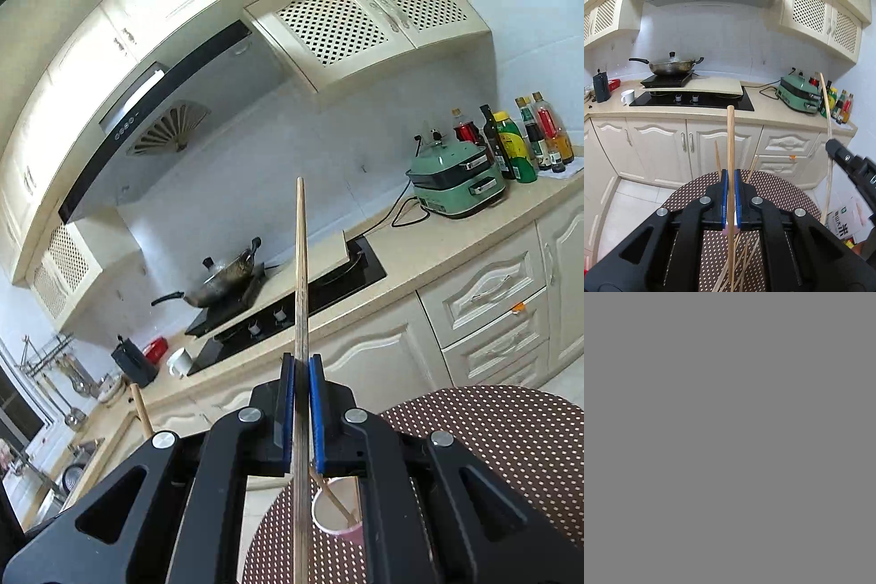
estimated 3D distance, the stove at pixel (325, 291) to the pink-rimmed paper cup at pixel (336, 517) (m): 0.64
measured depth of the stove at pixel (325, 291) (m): 0.83
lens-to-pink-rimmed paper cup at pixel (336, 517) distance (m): 0.25
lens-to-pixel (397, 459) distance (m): 0.06
